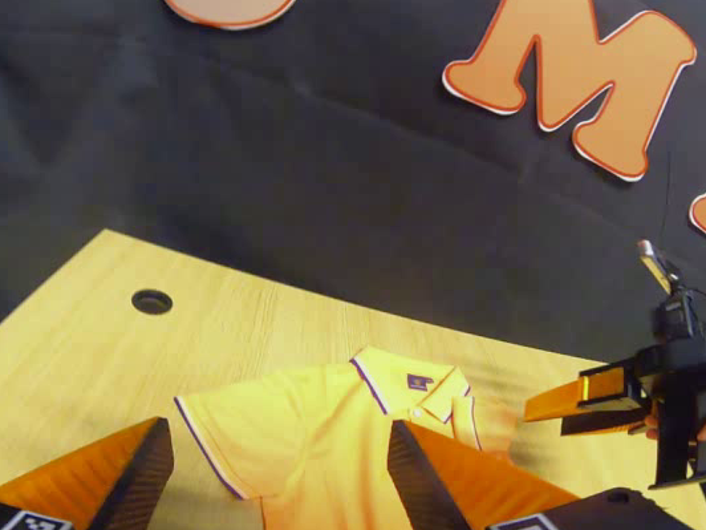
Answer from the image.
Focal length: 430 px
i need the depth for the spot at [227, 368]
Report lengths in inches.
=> Estimated at 18.8 inches.
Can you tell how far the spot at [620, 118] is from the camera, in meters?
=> Somewhere near 0.522 meters.
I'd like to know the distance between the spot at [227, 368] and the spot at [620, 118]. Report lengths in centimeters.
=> Estimated: 68.6 centimeters.
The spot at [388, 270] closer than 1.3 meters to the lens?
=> yes
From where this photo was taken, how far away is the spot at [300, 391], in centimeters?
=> The depth is 48.5 centimeters.
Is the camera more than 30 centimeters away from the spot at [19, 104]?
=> yes
